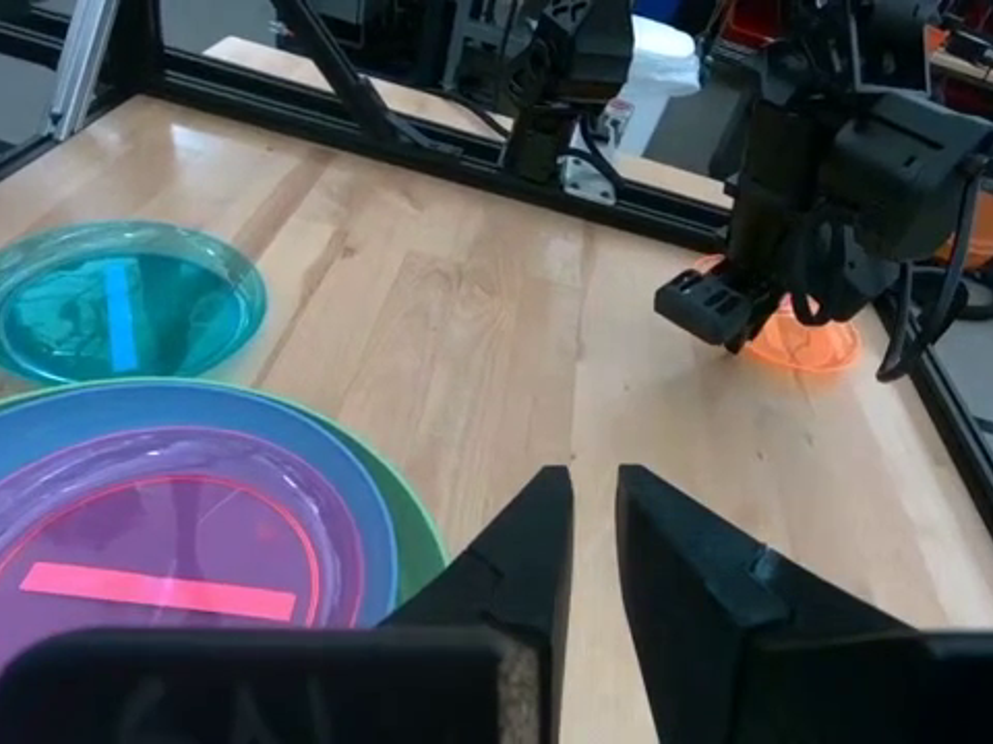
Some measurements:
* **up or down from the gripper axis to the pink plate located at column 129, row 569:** Down.
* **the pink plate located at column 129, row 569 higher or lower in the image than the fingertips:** Lower.
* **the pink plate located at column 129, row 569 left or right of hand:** Left.
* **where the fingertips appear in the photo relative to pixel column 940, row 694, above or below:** Above.
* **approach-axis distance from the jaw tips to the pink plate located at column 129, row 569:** 12.8 cm.
